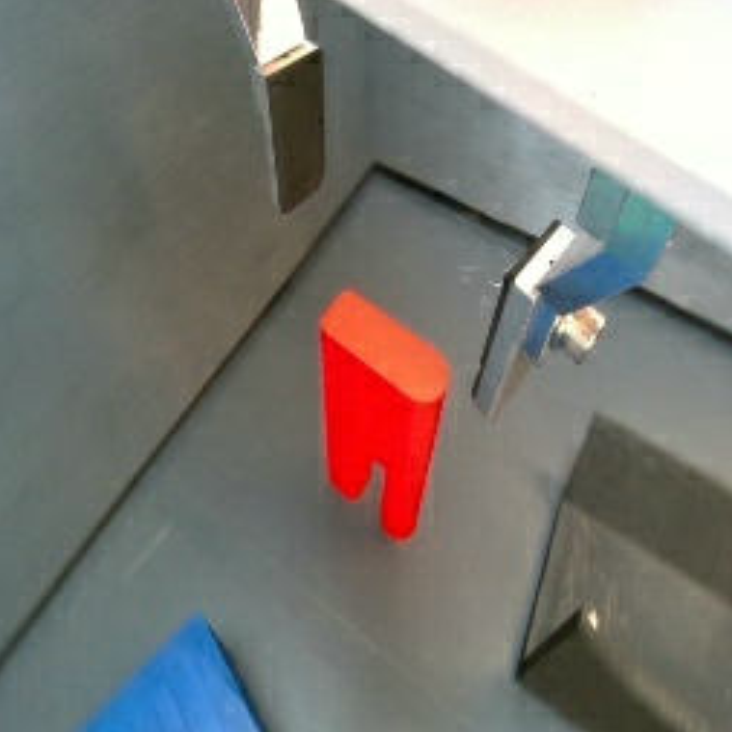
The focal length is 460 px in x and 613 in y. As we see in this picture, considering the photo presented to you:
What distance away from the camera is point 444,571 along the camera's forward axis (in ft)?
0.775

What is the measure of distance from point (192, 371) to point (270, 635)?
0.404ft

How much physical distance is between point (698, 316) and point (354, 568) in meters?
0.267

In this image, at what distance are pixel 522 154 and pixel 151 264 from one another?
0.877 ft

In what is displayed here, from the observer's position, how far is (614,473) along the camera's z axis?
0.238 metres

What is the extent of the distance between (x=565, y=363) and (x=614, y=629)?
0.129 metres

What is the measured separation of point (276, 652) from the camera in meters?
0.216

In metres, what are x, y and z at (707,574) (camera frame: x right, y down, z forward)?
(0.171, 0.078, 0.228)

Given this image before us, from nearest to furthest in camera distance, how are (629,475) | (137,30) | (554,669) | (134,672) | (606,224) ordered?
(606,224)
(554,669)
(134,672)
(629,475)
(137,30)

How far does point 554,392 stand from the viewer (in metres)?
0.291

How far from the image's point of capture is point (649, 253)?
3.59 inches

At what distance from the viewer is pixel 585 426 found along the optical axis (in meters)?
0.280

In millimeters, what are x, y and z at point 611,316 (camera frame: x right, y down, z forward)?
(174, -26, 323)

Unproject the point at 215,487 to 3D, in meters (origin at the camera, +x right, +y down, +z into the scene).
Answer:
(-0.085, 0.051, 0.253)

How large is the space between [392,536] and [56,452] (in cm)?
17.4

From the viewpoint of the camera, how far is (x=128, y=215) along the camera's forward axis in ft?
0.820

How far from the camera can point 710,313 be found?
30.9 centimetres

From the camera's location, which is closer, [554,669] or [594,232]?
[594,232]

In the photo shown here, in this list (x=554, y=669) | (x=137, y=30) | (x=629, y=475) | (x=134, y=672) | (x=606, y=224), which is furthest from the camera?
(x=137, y=30)

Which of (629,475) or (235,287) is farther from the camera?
(235,287)

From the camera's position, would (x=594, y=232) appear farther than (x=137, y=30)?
No

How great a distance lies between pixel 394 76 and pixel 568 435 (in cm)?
25.2

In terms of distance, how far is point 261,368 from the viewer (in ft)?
0.959
